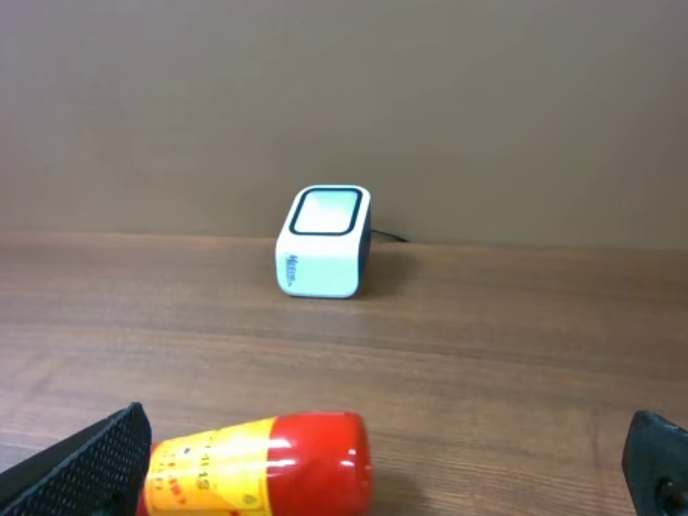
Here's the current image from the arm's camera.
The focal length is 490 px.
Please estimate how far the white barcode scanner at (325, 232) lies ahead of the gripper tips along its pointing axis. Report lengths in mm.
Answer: That'd be 412 mm.
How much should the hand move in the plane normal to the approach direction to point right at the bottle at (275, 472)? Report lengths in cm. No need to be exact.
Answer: Move 5 cm left and 12 cm down.
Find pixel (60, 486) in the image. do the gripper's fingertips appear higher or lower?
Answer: The gripper's fingertips are higher in the image.
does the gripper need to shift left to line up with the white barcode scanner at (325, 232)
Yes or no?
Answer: yes
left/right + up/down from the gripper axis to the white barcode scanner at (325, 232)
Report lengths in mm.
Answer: Shift 68 mm left and 126 mm down.
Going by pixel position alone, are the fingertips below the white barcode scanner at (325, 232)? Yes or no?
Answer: Yes.
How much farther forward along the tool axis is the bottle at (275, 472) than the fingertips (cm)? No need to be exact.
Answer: I'd say 10 cm.
